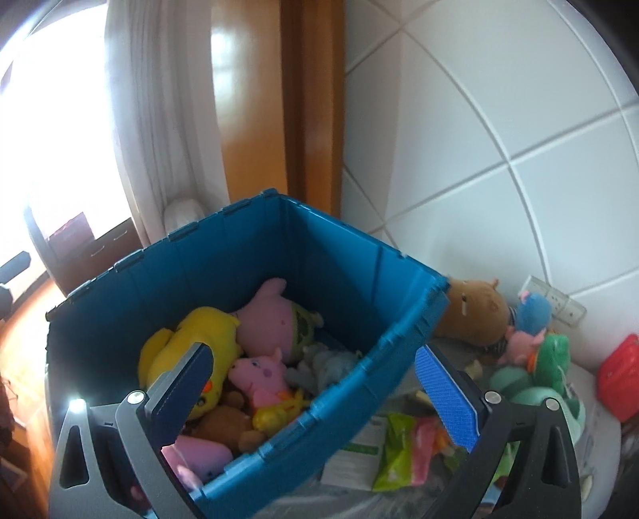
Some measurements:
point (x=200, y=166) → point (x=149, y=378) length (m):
1.194
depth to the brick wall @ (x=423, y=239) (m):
no brick wall visible
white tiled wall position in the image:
(x=499, y=119)
